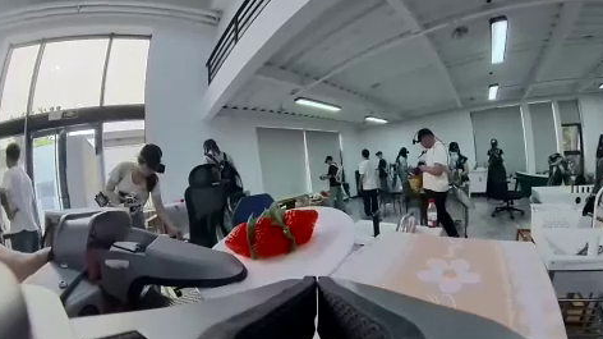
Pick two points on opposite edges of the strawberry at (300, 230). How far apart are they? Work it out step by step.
True size: about 3.4 cm
Opposite edges: (300, 210), (300, 244)
Apparent size = 244 - 210 = 34 px
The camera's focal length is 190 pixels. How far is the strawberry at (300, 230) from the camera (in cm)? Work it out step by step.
Depth = focal length * true size / apparent size = 190 * 3.4 / 34 = 19.0 cm
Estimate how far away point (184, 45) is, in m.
3.225
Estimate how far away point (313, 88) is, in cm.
328.1
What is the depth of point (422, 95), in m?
4.111
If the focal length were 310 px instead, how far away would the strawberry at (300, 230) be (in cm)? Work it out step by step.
Depth = focal length * true size / apparent size = 310 * 3.4 / 34 = 31.0 cm
